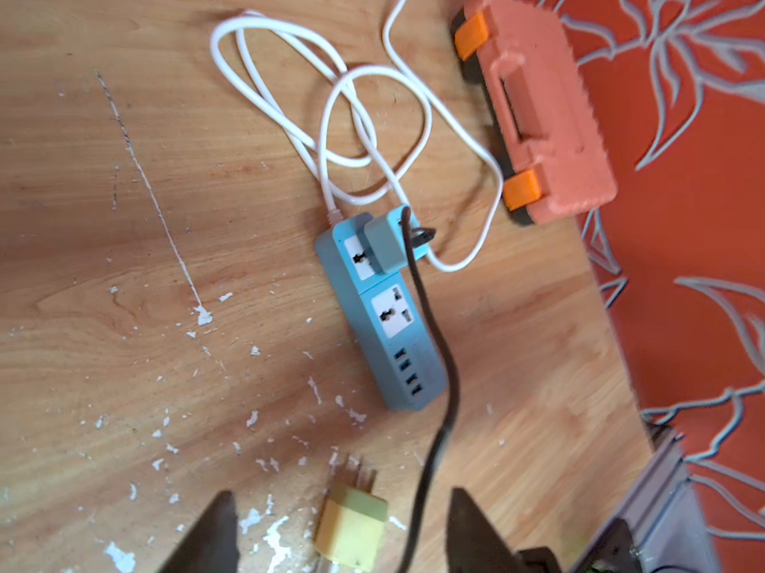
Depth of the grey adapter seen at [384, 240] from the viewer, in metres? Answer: around 0.294m
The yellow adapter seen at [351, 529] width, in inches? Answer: around 1.9in
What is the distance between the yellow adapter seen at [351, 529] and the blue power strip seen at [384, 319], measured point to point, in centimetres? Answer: around 14.6cm
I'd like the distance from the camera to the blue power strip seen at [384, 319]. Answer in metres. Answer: around 0.323m
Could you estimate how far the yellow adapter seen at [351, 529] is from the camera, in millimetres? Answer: around 272mm
